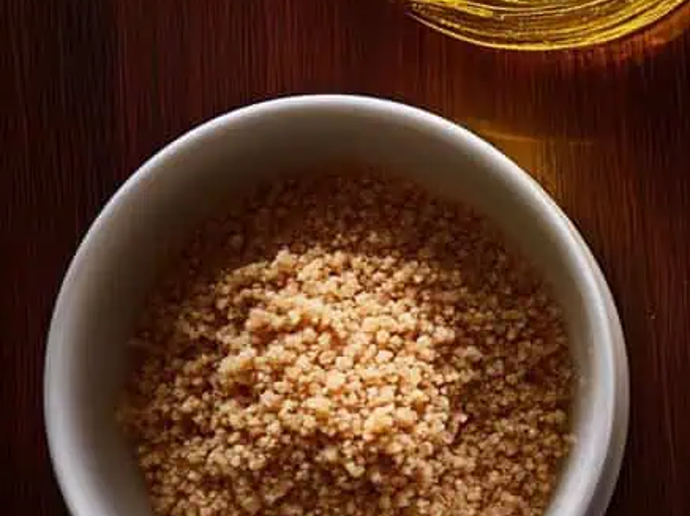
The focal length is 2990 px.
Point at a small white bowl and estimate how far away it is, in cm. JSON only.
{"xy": [133, 276], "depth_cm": 66.4}
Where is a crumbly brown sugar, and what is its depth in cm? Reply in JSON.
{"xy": [348, 406], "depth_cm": 64.2}
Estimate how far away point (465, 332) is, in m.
0.661
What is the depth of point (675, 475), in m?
0.693
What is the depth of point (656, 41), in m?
0.695
